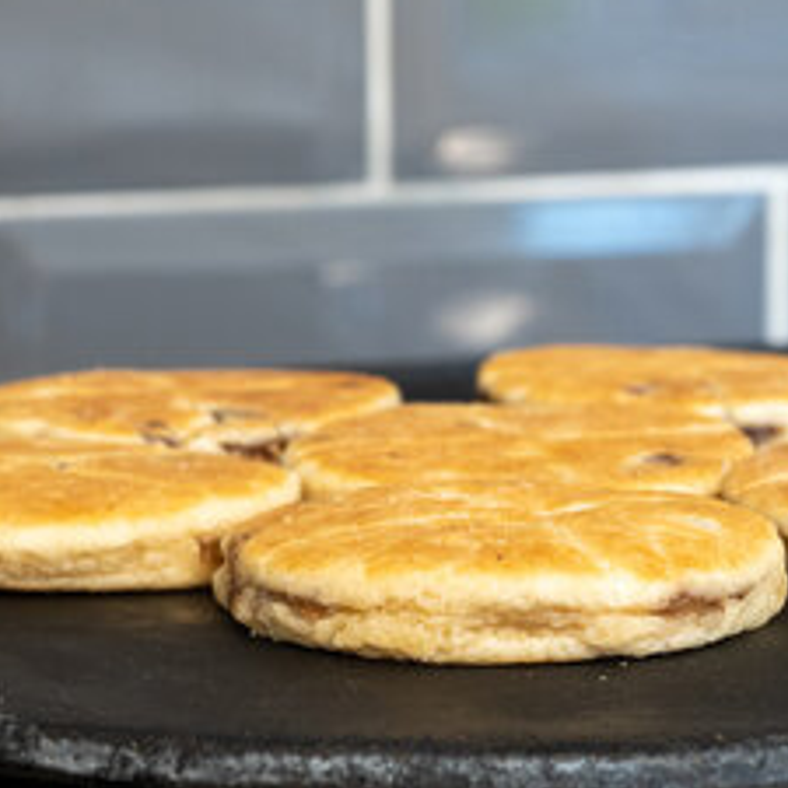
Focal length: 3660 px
how big is the golden brown welsh cake near (502, 576) lengthwise
No need to be exact. Say it as you would aloud. eight centimetres
What's the straight distance from the golden brown welsh cake near (502, 576) over to the rectangular wall tile near (369, 281)? No need to be exact. Say it as you would aloud. twenty-nine centimetres
Camera-to-rectangular wall tile near (369, 281) range? No need to be exact. Say it as you would aloud. eighty-one centimetres
Guess how far the golden brown welsh cake near (502, 576) is from the lens. No need to be exact. Say it as you would aloud. fifty-three centimetres
